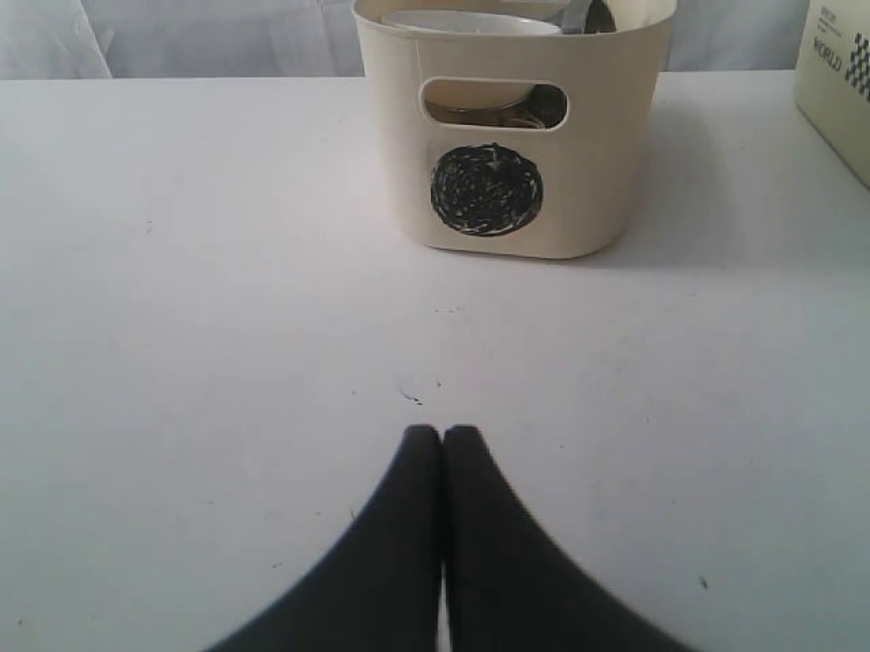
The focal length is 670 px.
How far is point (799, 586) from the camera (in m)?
0.252
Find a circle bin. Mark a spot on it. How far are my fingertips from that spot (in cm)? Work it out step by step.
Where the fingertips would meet: pixel (442, 474), depth: about 12.0 cm
Circle bin: pixel (538, 193), depth: about 38.4 cm
Ahead = object depth - fingertip depth = 38.4 - 12.0 = 26.4 cm
Right of the fingertips: about 5.9 cm
Down from the fingertips: about -9.1 cm
Total distance = sqrt(ahead^2 + right^2 + down^2) = sqrt(26.4^2 + 5.9^2 + (-9.1)^2) = 28.5 cm
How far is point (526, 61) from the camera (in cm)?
33.2
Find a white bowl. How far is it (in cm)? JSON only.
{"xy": [476, 88], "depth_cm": 37.6}
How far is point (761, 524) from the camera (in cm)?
27.2
